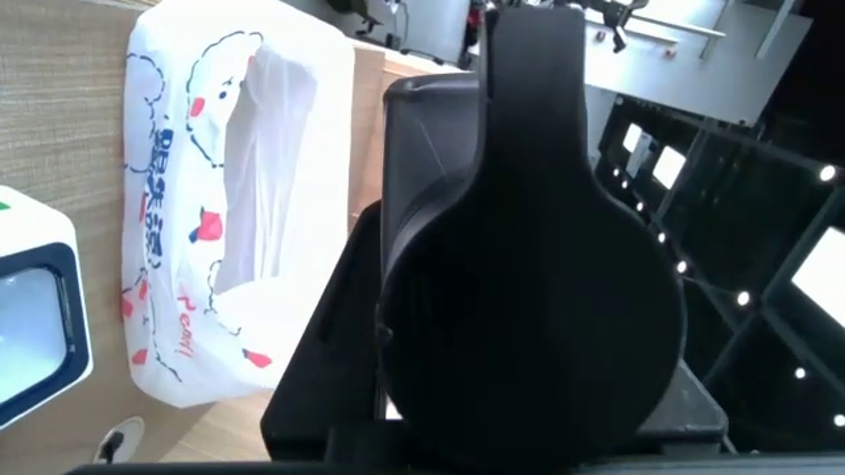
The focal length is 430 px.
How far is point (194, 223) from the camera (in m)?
0.296
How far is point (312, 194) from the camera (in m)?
0.454
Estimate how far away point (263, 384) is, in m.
0.372
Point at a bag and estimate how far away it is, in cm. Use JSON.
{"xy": [251, 256], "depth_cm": 46.8}
